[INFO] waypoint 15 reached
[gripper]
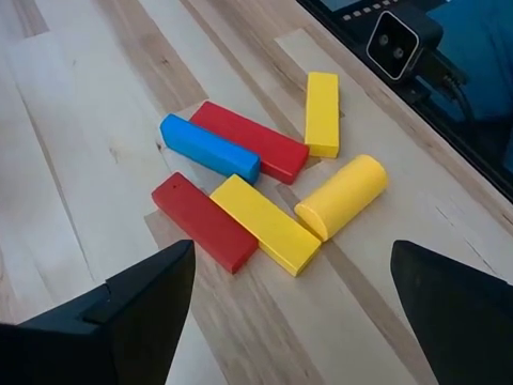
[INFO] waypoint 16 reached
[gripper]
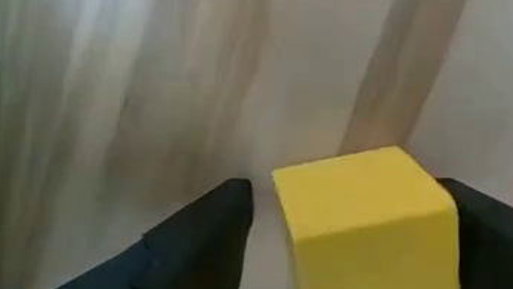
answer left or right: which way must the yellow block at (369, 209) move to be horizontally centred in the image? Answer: left
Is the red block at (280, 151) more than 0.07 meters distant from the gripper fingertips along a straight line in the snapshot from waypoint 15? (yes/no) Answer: yes
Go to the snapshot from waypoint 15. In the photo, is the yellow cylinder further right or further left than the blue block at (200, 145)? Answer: right
